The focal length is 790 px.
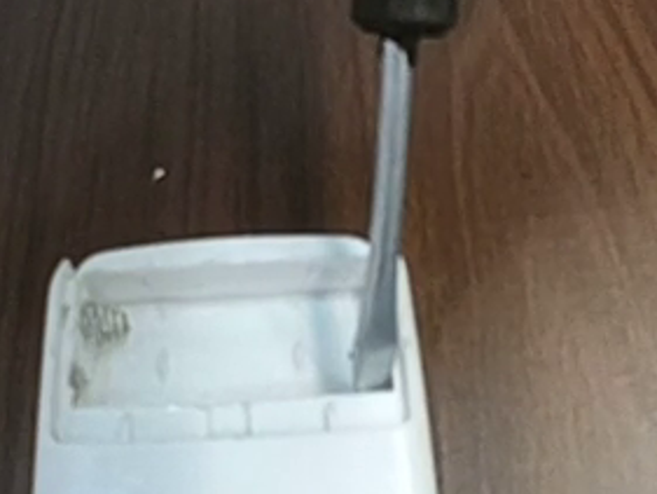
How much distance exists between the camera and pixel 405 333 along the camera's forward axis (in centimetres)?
11.0

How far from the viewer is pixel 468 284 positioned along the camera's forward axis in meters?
0.13

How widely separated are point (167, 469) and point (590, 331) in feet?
0.23

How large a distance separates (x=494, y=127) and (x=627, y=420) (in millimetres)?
60

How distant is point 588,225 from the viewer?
13.4cm

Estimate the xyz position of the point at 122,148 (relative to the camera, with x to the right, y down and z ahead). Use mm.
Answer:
(-41, -20, 153)

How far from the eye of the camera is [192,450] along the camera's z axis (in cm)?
9.7

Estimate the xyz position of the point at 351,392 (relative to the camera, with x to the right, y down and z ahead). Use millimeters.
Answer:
(3, 20, 107)

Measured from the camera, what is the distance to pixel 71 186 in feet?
0.49

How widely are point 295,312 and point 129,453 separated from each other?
33mm

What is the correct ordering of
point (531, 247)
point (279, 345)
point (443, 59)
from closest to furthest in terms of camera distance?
point (279, 345) < point (531, 247) < point (443, 59)

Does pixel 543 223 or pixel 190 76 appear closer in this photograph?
pixel 543 223

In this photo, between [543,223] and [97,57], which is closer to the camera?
[543,223]

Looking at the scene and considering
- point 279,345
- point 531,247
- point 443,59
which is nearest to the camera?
point 279,345

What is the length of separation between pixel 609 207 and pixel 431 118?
38mm

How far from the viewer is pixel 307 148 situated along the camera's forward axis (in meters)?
0.15

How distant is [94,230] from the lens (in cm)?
14.3

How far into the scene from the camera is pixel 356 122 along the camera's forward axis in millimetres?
150

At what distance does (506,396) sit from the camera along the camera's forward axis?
11.9 centimetres

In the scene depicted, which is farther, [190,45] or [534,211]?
[190,45]

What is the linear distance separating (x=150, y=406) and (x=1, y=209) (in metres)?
0.07

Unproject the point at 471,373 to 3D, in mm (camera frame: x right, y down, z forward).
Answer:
(23, 20, 122)

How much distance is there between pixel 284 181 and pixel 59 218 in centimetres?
4.4
